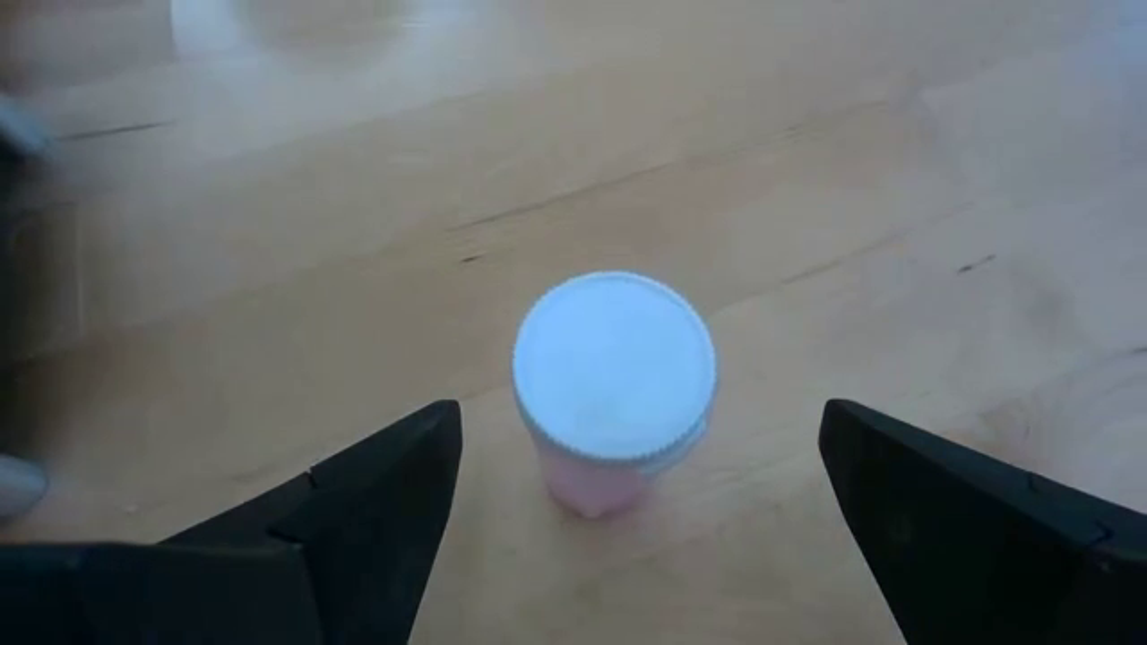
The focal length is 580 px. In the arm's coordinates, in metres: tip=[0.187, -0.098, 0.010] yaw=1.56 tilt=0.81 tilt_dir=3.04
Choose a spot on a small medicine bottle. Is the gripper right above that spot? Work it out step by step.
Small medicine bottle: pixel (612, 387)
Going straight down, the gripper lands at: (632, 428)
Gap right in the image: about -0.010 m
Gap up in the image: about -0.006 m, after correcting for the viewing angle (in raw pixels, the point is above the landing spot)
Image right, in the arm's axes = (cos(yaw), sin(yaw)) = (cos(1.56), sin(1.56)) = (0.011, 1.000)
Image up, in the arm's axes = (-sin(yaw), cos(yaw)) = (-1.000, 0.011)
Move = gap right * image right + gap up * image up = -0.010 * (0.011, 1.000) + (-0.006) * (-1.000, 0.011) = (0.006, -0.010) m
New position = tip + move = (0.187, -0.098) + (0.006, -0.010) = (0.193, -0.108) m
Distance to move = sqrt(0.006^2 + (-0.010)^2) = 0.012 m
Lined up (within 0.02 m)? 0.012 < 0.02, so yes
